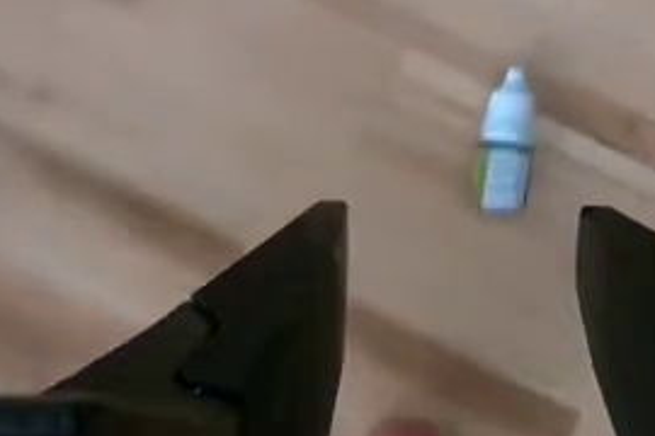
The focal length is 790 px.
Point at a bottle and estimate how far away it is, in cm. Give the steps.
Location: (510, 105)
Endpoints: (499, 215), (515, 66)
Size in pixels = √((515 − 499)² + (215 − 66)²) = 150 px
Real size ≈ 5.1 cm
Depth = focal length × real size / size in pixels = 790 × 5.1 / 150 = 26.9 cm
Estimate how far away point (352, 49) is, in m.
0.283
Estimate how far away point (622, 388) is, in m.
0.089
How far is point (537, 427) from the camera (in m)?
0.280
